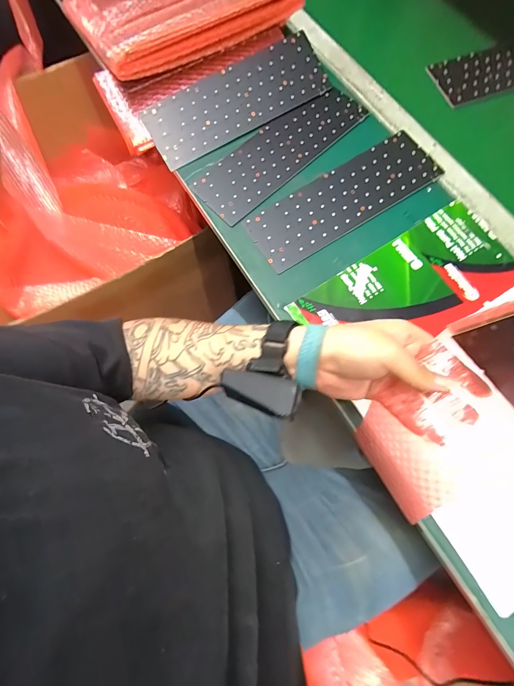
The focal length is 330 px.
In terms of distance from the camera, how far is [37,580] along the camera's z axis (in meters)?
0.145

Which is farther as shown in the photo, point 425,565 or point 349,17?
point 349,17

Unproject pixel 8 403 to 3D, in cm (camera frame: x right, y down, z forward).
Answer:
(-14.8, 3.6, 19.5)

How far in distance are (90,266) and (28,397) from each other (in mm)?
634

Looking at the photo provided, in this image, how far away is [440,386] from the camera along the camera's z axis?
0.260 meters

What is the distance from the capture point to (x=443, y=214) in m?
0.447

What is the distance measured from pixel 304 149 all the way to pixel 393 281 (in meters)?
0.241

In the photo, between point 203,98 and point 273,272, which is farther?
point 203,98

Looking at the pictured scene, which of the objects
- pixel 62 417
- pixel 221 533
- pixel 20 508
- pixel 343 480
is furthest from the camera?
pixel 343 480

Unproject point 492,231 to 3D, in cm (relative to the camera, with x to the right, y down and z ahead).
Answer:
(31.6, -15.0, 43.8)

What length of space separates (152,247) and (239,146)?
1.072 ft

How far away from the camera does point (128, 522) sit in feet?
0.642

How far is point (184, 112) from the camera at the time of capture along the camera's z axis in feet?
1.584

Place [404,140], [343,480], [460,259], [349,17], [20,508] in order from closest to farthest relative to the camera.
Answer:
1. [20,508]
2. [460,259]
3. [404,140]
4. [343,480]
5. [349,17]

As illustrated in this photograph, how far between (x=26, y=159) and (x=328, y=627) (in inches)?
44.46

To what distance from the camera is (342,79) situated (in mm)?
522

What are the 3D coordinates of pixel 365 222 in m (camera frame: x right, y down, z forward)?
(0.149, -0.165, 0.448)

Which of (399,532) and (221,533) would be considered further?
(399,532)

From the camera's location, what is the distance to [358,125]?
19.40 inches

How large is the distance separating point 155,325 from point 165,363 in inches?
1.76

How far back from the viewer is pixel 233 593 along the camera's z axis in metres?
0.226

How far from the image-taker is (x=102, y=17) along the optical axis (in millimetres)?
533

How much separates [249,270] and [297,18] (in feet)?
1.519
